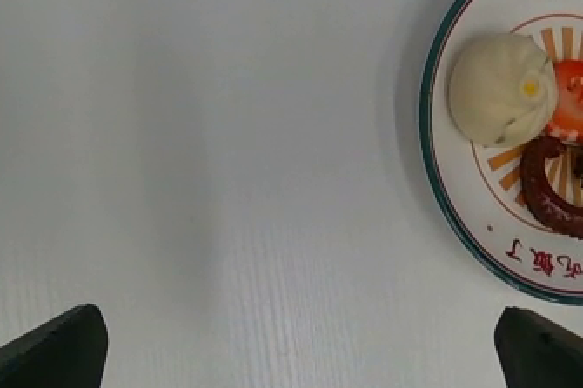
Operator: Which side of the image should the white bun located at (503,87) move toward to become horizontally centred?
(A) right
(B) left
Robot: (B)
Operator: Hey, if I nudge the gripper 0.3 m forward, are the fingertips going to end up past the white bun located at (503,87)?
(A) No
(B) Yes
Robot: (B)
